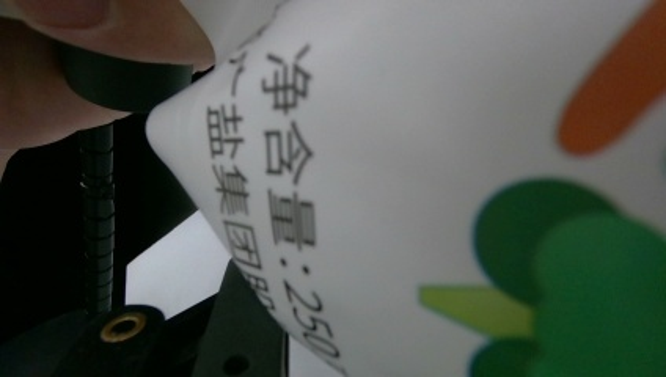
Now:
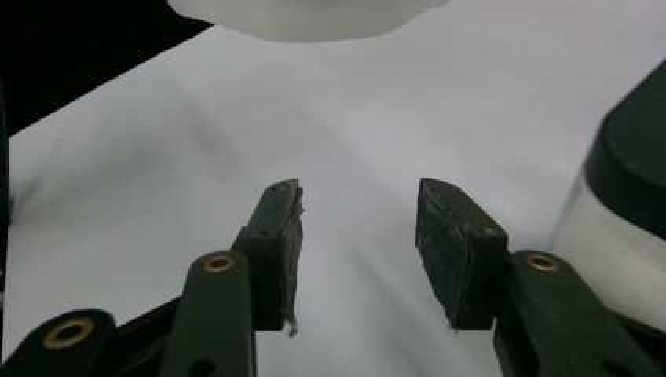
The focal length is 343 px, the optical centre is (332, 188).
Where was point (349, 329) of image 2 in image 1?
out of view
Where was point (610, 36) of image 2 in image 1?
out of view
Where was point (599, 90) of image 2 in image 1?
out of view
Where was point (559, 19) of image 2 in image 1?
out of view
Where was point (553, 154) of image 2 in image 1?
out of view
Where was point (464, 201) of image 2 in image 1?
on the gripper
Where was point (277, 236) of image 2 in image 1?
on the gripper
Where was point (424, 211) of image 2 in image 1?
on the gripper
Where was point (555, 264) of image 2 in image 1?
on the gripper
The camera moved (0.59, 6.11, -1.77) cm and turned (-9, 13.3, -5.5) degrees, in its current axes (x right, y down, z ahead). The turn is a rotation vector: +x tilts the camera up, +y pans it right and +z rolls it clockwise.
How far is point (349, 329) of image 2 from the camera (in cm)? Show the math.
Match in image 1: out of view, so can't triangulate
Estimated depth ≈ 14.8 cm
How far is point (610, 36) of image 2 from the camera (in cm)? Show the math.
Match in image 1: out of view, so can't triangulate
Estimated depth ≈ 22.4 cm
